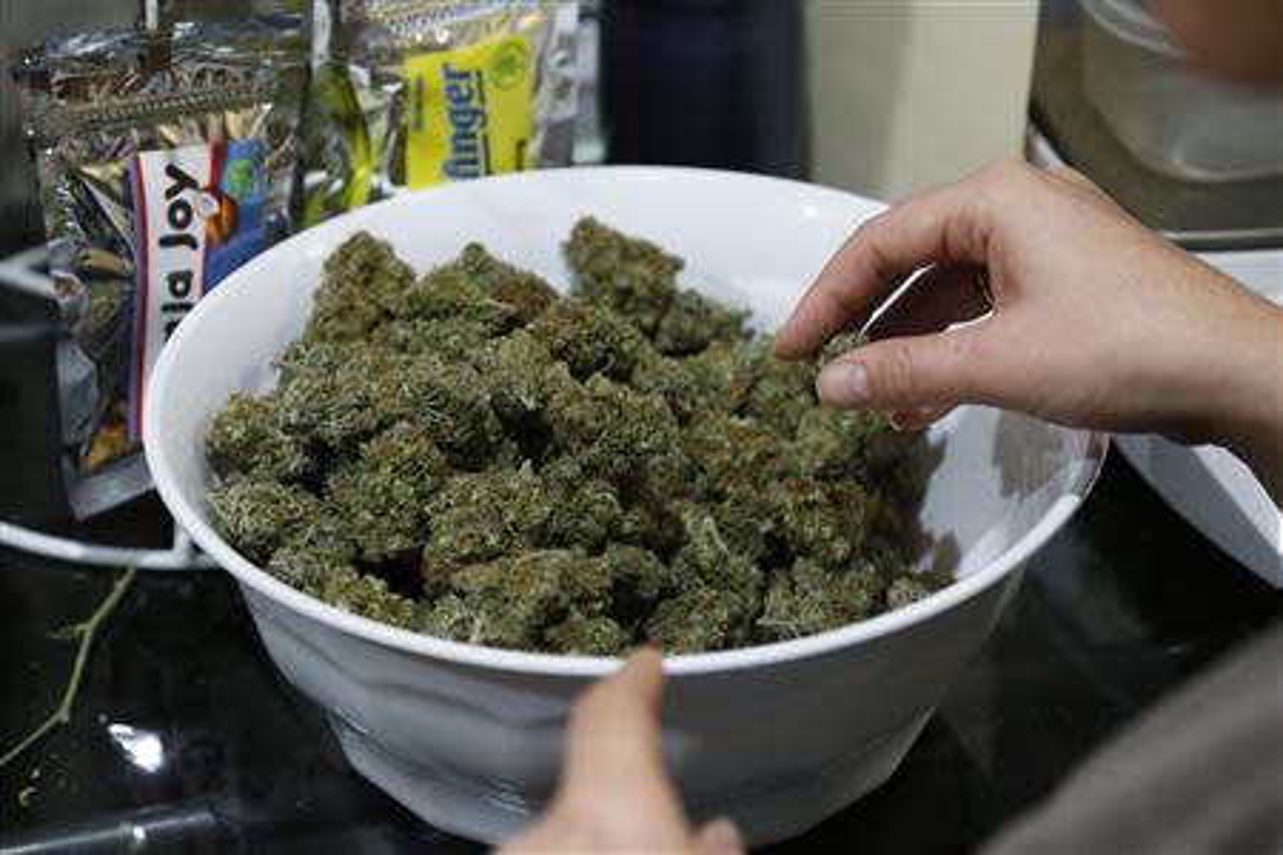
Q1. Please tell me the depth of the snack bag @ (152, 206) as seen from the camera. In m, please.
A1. approximately 0.804 m

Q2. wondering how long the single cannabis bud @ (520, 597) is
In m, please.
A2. approximately 0.052 m

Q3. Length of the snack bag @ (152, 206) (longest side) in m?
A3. approximately 0.164 m

